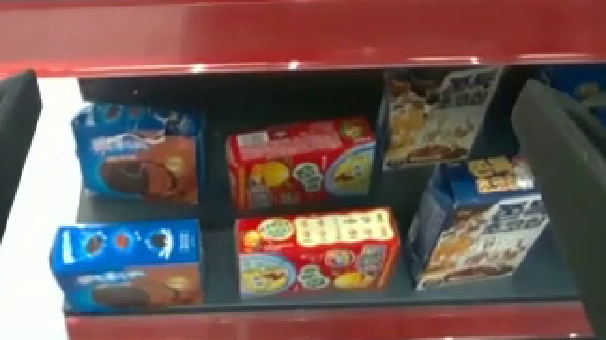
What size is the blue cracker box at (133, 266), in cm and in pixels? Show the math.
True size ≈ 12.9 cm
Edge pixels: (53, 271), (199, 262)
Size in the image = √((199 − 53)² + (271 − 262)²) = 146 px
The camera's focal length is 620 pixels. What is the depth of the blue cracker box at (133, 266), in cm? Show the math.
Depth = focal length × true size ÷ size in the image = 620 × 12.9 ÷ 146 = 54.8 cm
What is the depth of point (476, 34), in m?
0.303
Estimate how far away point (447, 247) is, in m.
0.547
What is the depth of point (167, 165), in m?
0.637
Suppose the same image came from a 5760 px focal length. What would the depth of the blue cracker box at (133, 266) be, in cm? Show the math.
Depth = focal length × true size ÷ size in the image = 5760 × 12.9 ÷ 146 = 508.9 cm
